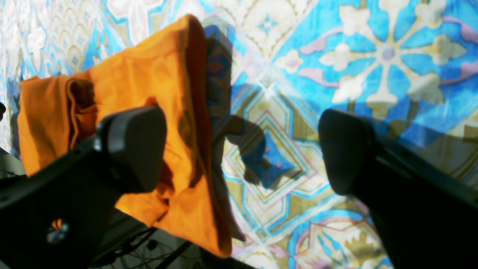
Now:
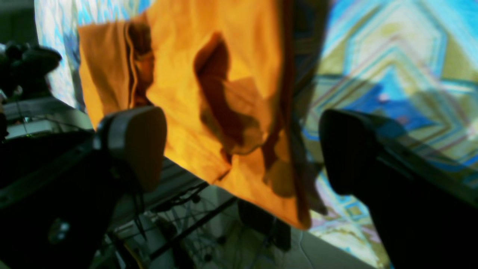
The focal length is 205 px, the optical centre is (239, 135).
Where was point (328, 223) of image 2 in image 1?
[247, 248]
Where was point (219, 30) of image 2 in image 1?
[153, 95]
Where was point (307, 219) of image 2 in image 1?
[229, 247]
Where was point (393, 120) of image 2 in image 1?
[273, 165]
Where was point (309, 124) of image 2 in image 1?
[225, 168]
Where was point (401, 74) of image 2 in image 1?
[273, 134]
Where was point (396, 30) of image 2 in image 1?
[266, 106]
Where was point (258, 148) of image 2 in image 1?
[187, 190]
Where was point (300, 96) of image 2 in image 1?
[217, 146]
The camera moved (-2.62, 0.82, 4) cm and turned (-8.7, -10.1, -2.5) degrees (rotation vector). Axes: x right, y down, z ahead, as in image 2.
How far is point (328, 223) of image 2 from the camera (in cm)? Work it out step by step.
In image 1: (247, 248)
Lens distortion: small
Corrected for the turn = (247, 248) rotated by (8.7, 10.1, 2.5) degrees = (278, 213)
Shift in x = 278 - 328 = -50 px
Pixels from centre = 278 - 239 = 39 px
Depth = (focal length * move right - pixels from centre * move ahead) / shift = (205 * (-2.62) - 39 * 4) / (-50) = (-537.1 - 156) / (-50) = -693.1 / (-50) = 13.9 cm
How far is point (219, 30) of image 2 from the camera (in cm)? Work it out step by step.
In image 1: (153, 95)
Lens distortion: small
Corrected for the turn = (153, 95) rotated by (8.7, 10.1, 2.5) degrees = (193, 62)
Shift in y = 62 - 30 = 32 px
Pixels from centre = 62 - 135 = -73 px
Depth = (focal length * move down - pixels from centre * move ahead) / shift = (205 * 0.82 - (-73) * 4) / 32 = (168.1 - (-292)) / 32 = 460.1 / 32 = 14.4 cm
